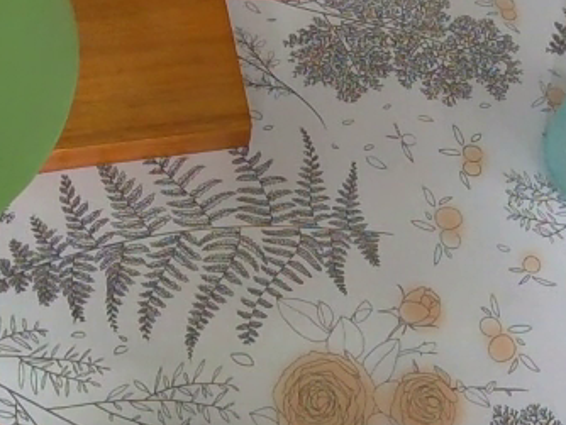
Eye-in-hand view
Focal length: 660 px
What's the camera depth reading for pixel (348, 390), in m? Answer in JSON.
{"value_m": 0.262}

Can you tell how much farther the camera is from pixel (393, 153) than from pixel (204, 344), in m? Answer in JSON.
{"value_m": 0.042}

What distance is pixel (243, 351) from the camera at, in m? Answer in JSON.
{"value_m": 0.263}

Could you estimate how far pixel (446, 77) is from the camera, in m? Answer in JSON.
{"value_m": 0.323}

What is the depth value of pixel (158, 224), in m? Answer in JSON.
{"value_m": 0.277}

i need the depth for pixel (514, 168)
(Unit: m) Answer in JSON.
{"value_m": 0.309}

How far from pixel (204, 344) is pixel (348, 390), in m? Answer in JSON.
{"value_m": 0.060}

